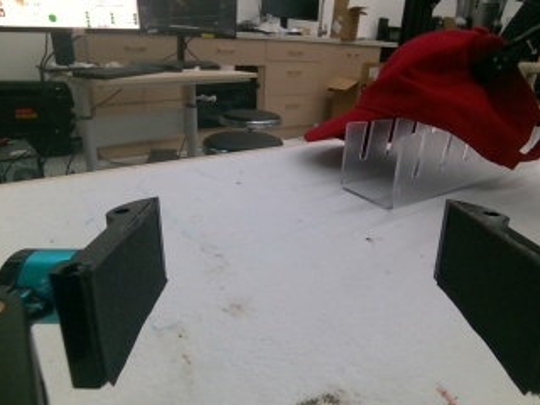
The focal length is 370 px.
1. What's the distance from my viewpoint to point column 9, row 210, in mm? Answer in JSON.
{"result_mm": 302}
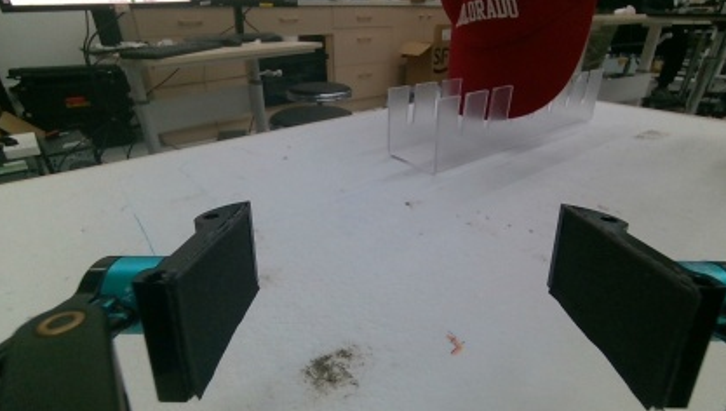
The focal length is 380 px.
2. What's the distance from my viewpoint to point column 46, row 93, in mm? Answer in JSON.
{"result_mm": 2163}
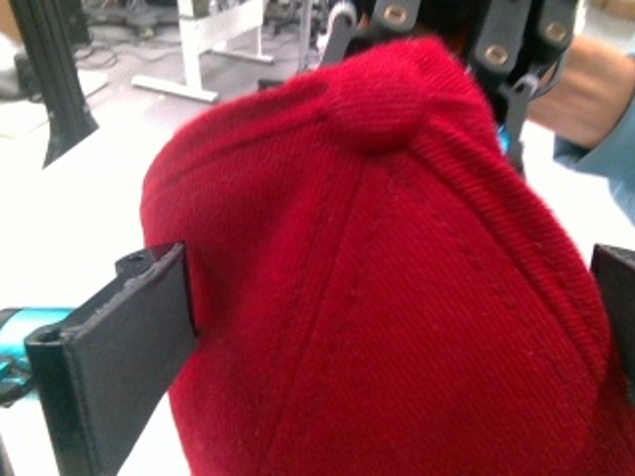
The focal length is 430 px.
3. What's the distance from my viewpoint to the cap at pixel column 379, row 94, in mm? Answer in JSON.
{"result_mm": 78}
